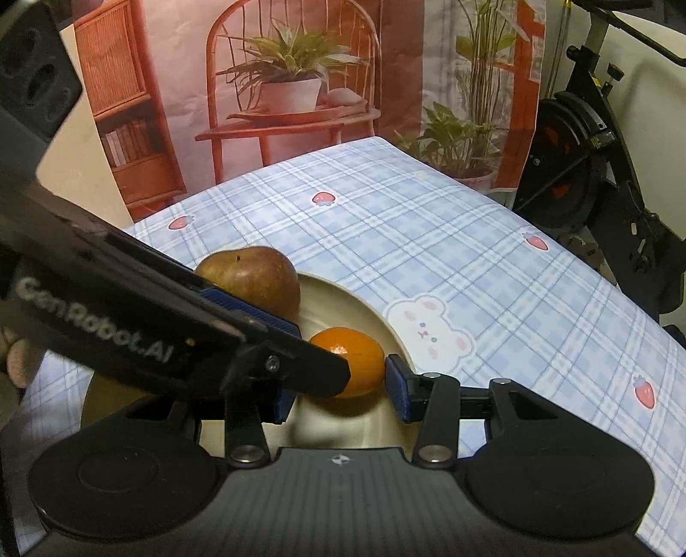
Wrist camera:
Q1. How far is the surface at (409, 9) from where the picture was taken?
1) 53.7 cm
2) 105.8 cm
3) 410.7 cm
4) 208.5 cm
A1. 1

Q2. How far is the blue checked tablecloth at (429, 240) from where the picture was taken?
1) 27.1 cm
2) 38.3 cm
A2. 1

Q3. How far is the apple at (253, 274) from where the picture was taken?
1) 29.7 cm
2) 55.0 cm
3) 16.1 cm
4) 8.7 cm
A3. 3

Q4. How far is the cream plate at (377, 317) from where the picture was taken?
1) 17.7 cm
2) 34.2 cm
3) 9.1 cm
A4. 1

Q5. How far is the surface at (103, 127) from where the picture was taken?
1) 58.2 cm
2) 23.4 cm
3) 36.9 cm
A5. 1

